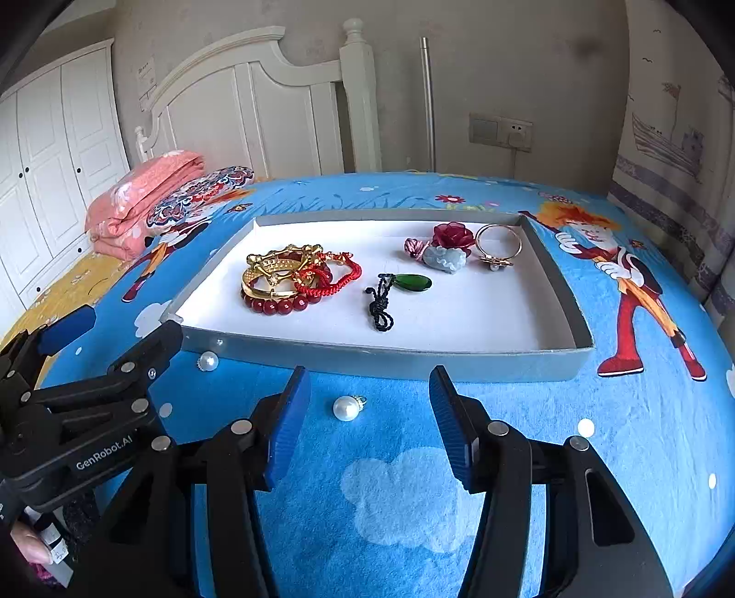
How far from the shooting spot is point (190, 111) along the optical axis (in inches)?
34.13

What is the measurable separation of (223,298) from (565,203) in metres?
0.50

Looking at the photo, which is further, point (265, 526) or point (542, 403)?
point (542, 403)

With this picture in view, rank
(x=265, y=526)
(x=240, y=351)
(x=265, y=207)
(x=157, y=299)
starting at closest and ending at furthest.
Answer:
(x=265, y=526)
(x=240, y=351)
(x=157, y=299)
(x=265, y=207)

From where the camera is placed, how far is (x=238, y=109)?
802 mm

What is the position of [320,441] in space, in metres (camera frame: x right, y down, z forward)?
(-0.026, 0.074, 0.138)

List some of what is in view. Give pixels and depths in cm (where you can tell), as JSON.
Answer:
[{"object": "bracelets", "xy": [294, 278]}, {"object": "tray", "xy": [381, 361], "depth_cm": 15.0}]

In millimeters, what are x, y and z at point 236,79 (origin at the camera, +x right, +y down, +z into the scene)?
(-492, -828, 712)

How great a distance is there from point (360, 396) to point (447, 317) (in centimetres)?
8.3

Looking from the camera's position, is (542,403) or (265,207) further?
(265,207)

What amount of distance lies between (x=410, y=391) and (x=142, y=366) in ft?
0.46

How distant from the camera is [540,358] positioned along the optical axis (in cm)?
13.0

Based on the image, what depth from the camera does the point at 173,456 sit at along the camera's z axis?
0.06m

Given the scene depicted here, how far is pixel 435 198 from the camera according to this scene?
0.37 meters

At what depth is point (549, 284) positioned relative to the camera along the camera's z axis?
0.620 feet

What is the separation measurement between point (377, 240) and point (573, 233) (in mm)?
250

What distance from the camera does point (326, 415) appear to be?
150mm

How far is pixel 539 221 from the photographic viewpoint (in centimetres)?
30.8
